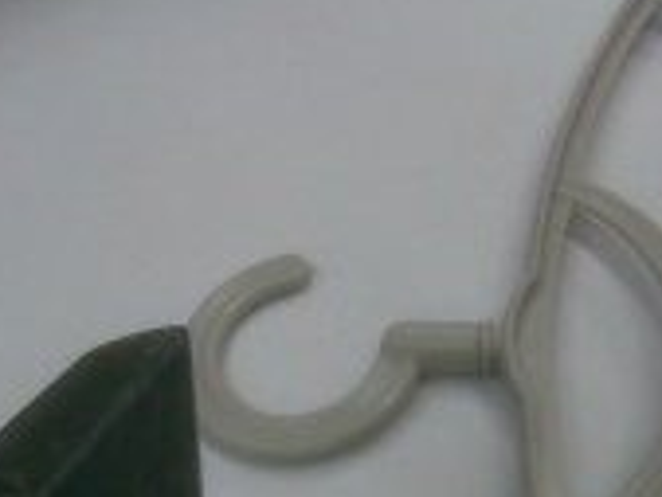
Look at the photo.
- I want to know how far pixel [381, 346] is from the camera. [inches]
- 8.5 inches
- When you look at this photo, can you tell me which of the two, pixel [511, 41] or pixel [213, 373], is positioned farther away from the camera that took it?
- pixel [511, 41]
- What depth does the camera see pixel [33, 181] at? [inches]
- 11.2 inches
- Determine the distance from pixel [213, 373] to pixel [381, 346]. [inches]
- 1.7 inches
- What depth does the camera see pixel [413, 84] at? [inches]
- 11.7 inches
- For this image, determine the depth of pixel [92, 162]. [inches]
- 11.4 inches
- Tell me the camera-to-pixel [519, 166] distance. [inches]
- 10.3 inches
